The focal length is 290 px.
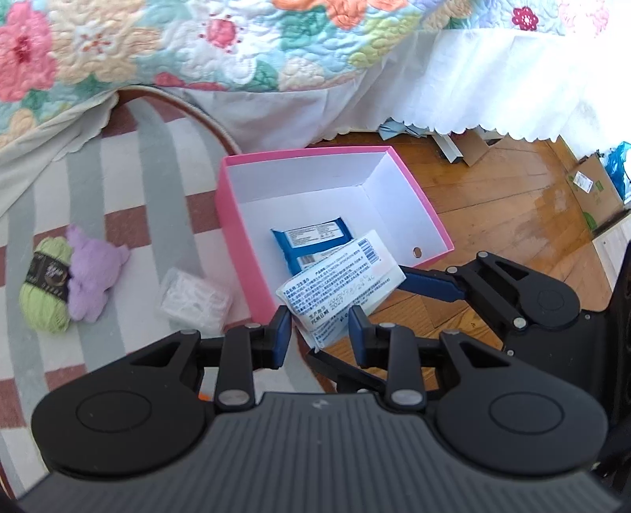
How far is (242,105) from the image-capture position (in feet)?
1.230

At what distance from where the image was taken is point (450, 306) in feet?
1.605

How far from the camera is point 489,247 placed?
616 millimetres

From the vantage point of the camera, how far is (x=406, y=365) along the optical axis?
73 mm

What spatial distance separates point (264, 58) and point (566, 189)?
166.0 cm

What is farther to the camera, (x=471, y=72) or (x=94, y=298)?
(x=471, y=72)

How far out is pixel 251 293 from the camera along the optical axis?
1.109 feet

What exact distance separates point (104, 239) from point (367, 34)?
0.453 metres

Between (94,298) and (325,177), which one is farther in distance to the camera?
(325,177)

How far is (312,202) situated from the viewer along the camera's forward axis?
48.8 centimetres

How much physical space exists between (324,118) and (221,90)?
16.6 centimetres

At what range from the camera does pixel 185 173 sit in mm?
424

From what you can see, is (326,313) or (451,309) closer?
(326,313)

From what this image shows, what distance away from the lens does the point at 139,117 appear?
15.38 inches

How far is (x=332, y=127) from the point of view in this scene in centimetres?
54.4

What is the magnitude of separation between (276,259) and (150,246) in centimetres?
18.2

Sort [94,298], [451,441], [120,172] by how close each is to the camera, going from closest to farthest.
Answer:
[451,441], [94,298], [120,172]

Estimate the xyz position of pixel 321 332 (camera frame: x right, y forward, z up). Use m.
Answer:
(0.002, 0.145, -0.046)

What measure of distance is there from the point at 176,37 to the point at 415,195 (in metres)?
0.407

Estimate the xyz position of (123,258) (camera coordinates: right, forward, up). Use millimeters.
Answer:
(-254, 326, -22)

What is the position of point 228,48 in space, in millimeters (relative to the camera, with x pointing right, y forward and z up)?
(-110, 297, 241)

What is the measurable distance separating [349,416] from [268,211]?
413mm

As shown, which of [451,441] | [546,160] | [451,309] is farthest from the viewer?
[546,160]
